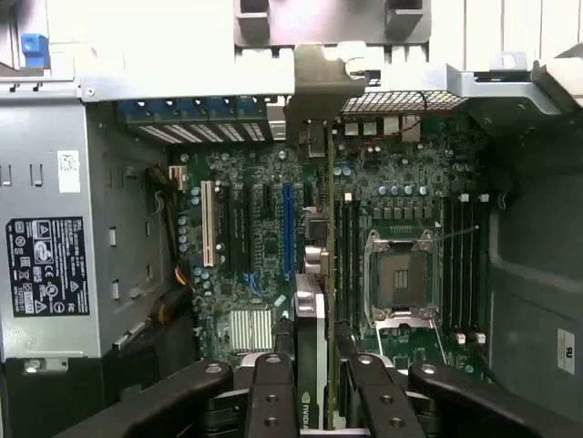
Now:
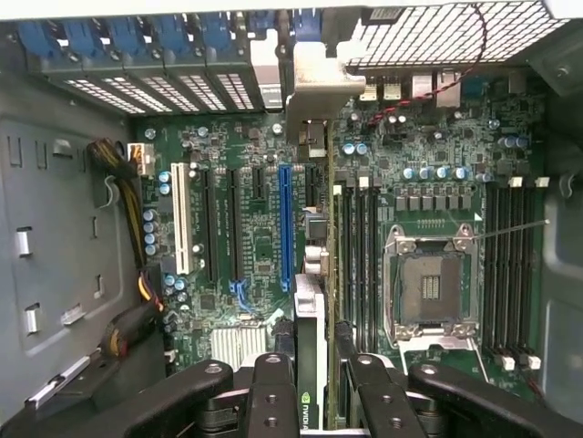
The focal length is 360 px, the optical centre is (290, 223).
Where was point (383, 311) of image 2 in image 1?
[363, 298]
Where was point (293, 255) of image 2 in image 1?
[294, 253]
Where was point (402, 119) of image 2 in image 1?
[377, 149]
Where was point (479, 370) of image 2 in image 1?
[438, 344]
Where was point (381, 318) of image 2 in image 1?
[362, 303]
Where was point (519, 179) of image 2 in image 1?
[467, 195]
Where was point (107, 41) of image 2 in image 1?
[171, 103]
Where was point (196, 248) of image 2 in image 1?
[218, 246]
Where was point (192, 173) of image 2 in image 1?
[217, 189]
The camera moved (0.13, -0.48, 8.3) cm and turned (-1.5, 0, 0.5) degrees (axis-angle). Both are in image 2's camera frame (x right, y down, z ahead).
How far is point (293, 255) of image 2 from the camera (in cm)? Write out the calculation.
Match in image 1: (294, 253)
Lens distortion: small
Without the rotation = (294, 253) rotated by (1.5, 0, -0.5) degrees = (294, 243)
Shift in y = 243 - 255 = -12 px
Pixels from centre = 243 - 223 = 20 px
Depth = (focal length * move down - pixels from centre * move ahead) / shift = (360 * (-0.48) - 20 * 8.3) / (-12) = (-172.8 - 166) / (-12) = -338.8 / (-12) = 28.2 cm
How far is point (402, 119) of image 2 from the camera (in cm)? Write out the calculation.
Match in image 1: (377, 149)
Lens distortion: small
Without the rotation = (377, 149) rotated by (1.5, 0, -0.5) degrees = (377, 138)
Shift in x = 377 - 402 = -25 px
Pixels from centre = 377 - 290 = 87 px
Depth = (focal length * move right - pixels from centre * move ahead) / shift = (360 * 0.13 - 87 * 8.3) / (-25) = (46.8 - 722.1) / (-25) = -675.3 / (-25) = 27.0 cm
